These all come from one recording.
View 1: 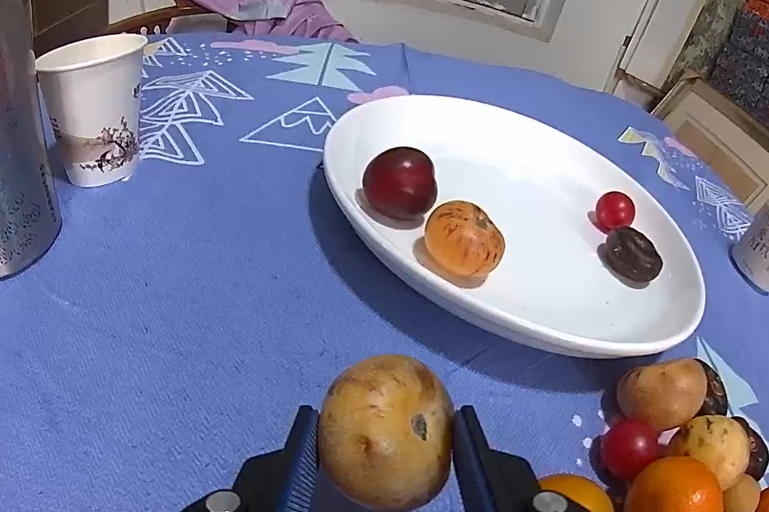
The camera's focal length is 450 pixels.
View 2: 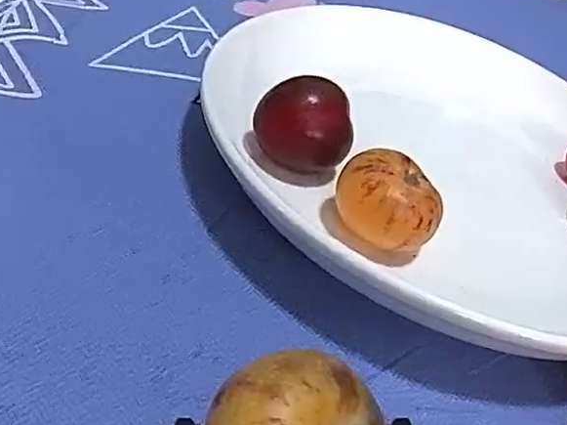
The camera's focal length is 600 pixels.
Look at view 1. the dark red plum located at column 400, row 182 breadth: 38 millimetres
